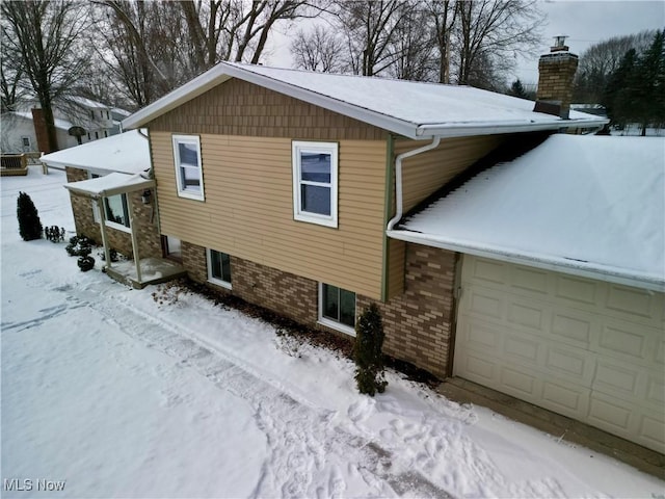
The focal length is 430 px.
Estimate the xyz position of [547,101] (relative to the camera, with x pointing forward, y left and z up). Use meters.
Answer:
(10.60, -5.25, 3.62)

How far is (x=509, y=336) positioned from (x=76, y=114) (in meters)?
38.8

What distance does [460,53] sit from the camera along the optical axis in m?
30.5

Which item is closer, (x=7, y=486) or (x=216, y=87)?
(x=7, y=486)

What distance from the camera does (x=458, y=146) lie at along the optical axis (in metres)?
7.77

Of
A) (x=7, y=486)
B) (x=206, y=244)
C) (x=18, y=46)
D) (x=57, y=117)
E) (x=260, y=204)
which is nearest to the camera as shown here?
(x=7, y=486)

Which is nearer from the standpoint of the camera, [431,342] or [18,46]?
[431,342]

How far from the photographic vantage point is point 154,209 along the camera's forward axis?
11.6 metres

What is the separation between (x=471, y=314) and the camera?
705 centimetres

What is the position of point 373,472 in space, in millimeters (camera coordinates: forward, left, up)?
(5480, -519, -2817)

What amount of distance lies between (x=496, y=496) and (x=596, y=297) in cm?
288

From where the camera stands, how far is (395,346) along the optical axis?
7.88 meters

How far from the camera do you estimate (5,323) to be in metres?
9.55

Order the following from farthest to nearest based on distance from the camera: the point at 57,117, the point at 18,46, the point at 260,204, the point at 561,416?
the point at 57,117, the point at 18,46, the point at 260,204, the point at 561,416

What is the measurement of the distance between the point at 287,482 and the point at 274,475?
0.68 ft

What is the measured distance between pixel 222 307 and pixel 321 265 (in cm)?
357

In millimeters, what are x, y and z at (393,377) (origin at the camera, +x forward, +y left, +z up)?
(7457, -1046, -2207)

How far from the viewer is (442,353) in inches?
287

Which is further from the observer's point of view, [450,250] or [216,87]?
[216,87]

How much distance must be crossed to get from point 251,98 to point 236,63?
68cm

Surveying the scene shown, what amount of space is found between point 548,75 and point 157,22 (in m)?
27.4

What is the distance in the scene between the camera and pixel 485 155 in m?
8.61

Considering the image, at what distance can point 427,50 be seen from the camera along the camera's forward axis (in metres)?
30.8
